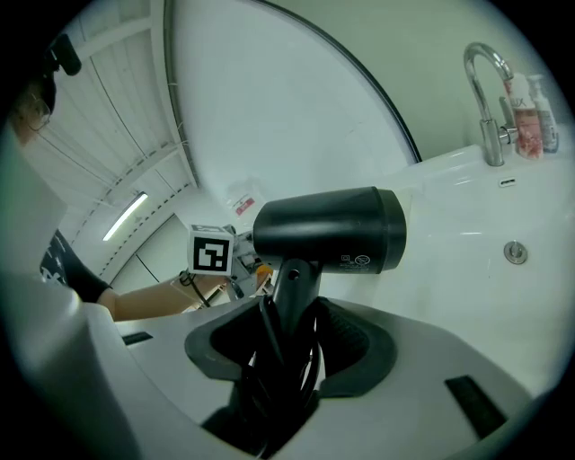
1. How much distance separates the camera from the point at 163,210? [cm] Number only.
312.0
2. Work out how far the point at 389,150 is from the camera's viewpoint. [cm] Number only.
34.0
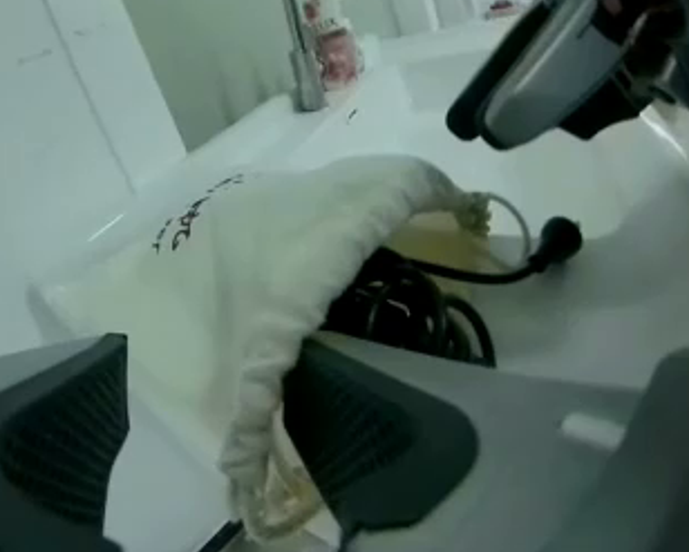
3. How much distance separates the camera from the point at 426,16? [cm] Number only.
142.4
4. Work out how far the point at 332,97 is from the camera's viewpoint. [cm] Number only.
57.4
